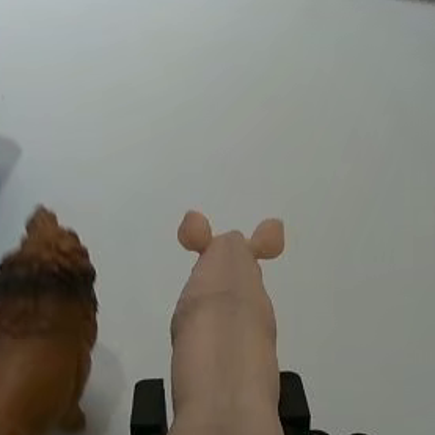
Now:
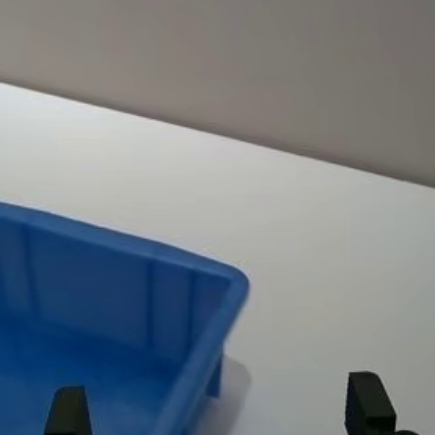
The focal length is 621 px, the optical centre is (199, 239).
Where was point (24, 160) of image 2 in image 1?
out of view
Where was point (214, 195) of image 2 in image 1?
out of view
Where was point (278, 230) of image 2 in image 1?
[63, 20]
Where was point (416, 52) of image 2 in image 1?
out of view
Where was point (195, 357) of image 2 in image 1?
out of view
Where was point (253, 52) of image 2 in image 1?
out of view
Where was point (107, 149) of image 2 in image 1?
out of view
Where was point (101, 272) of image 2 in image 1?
out of view
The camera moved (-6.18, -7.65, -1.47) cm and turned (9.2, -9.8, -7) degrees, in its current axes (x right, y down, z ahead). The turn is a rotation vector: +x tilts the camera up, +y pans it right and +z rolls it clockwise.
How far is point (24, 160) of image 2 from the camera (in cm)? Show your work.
Match in image 1: out of view, so can't triangulate
Depth by eye ≈ 50.9 cm
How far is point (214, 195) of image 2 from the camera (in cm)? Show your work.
Match in image 1: out of view, so can't triangulate
Depth by eye ≈ 48.5 cm
